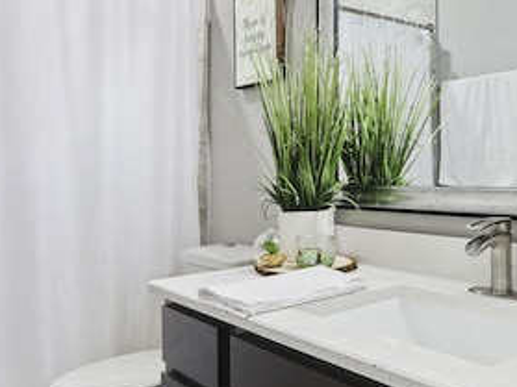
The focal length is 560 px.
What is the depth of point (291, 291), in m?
1.21
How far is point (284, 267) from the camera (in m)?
1.50
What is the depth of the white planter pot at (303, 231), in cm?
153.9
